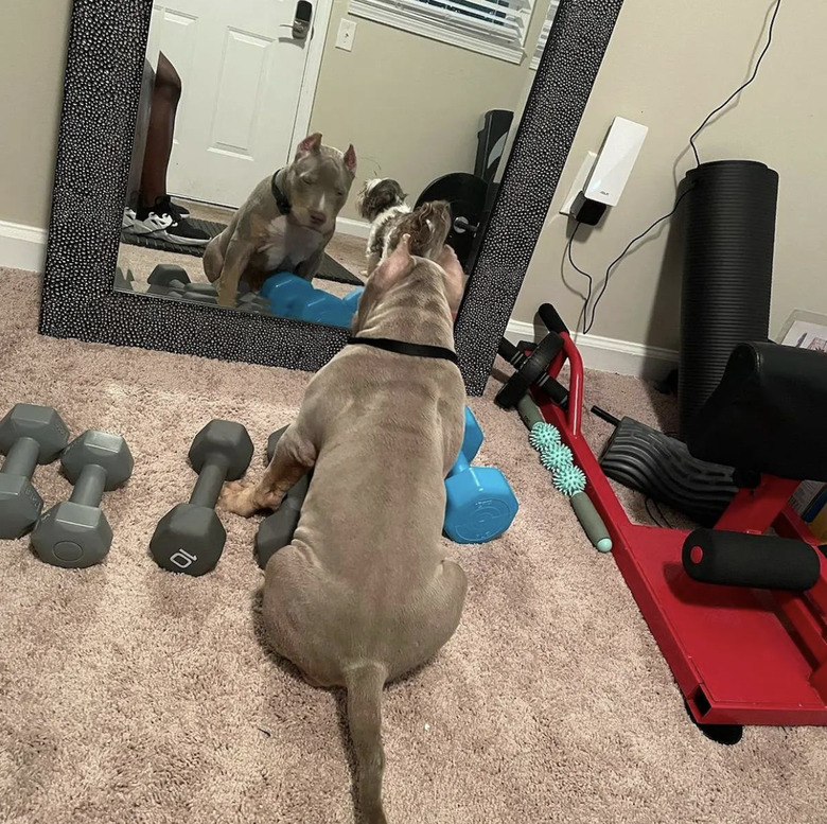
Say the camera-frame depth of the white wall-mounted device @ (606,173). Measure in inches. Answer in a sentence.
From the lens, the white wall-mounted device @ (606,173) is about 76.9 inches away.

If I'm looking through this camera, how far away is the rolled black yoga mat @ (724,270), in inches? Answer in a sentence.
Along the camera's viewing axis, the rolled black yoga mat @ (724,270) is 75.9 inches out.

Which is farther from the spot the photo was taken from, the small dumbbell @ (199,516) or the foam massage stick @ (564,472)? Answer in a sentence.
Between the foam massage stick @ (564,472) and the small dumbbell @ (199,516), the one that lies farther from the camera is the foam massage stick.

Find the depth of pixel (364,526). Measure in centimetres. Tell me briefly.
Pixel (364,526) has a depth from the camera of 127.2 centimetres.

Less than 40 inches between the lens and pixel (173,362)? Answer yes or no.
no

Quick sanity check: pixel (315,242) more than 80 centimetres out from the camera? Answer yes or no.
yes

